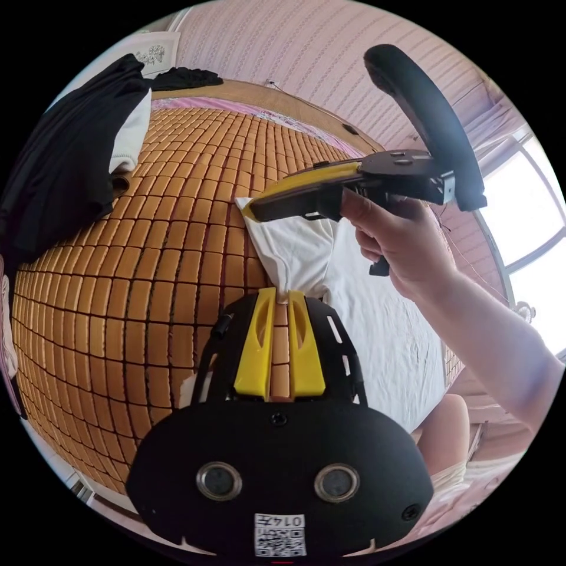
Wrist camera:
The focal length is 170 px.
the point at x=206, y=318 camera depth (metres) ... 0.155
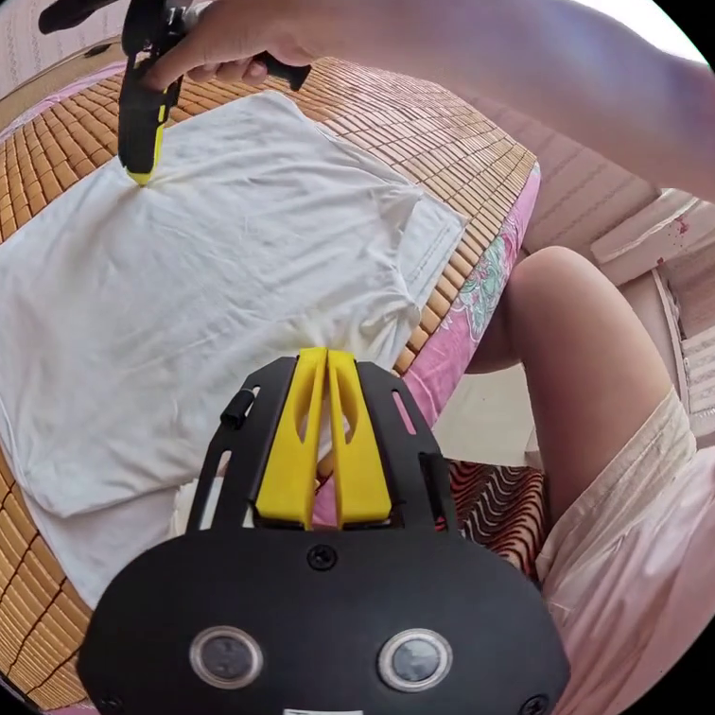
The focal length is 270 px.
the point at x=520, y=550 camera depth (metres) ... 0.219
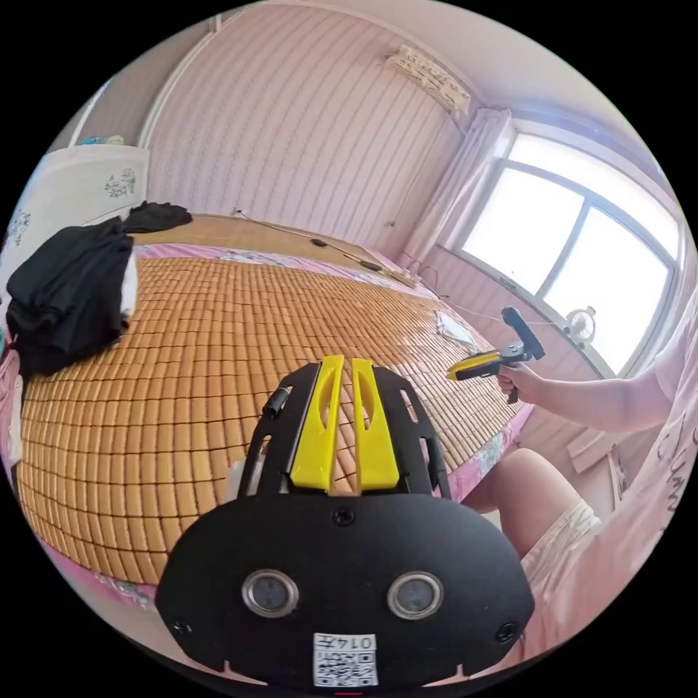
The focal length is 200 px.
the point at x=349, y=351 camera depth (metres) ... 0.514
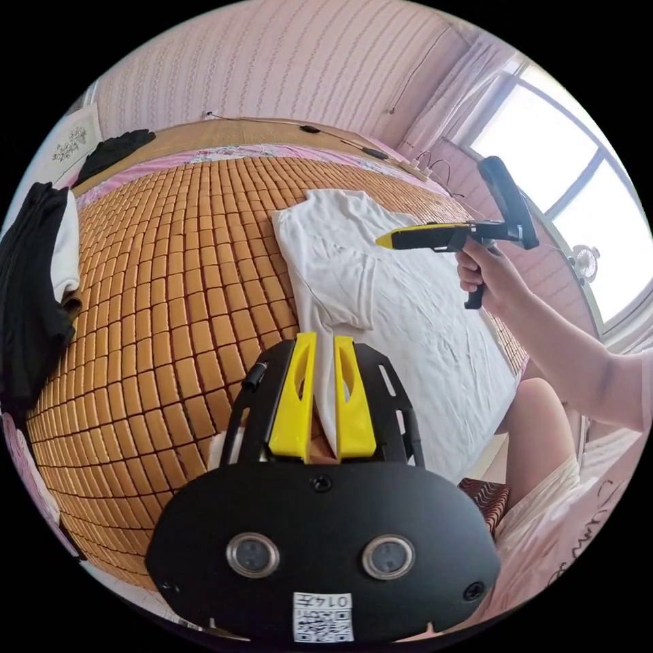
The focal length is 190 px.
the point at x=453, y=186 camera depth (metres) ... 1.276
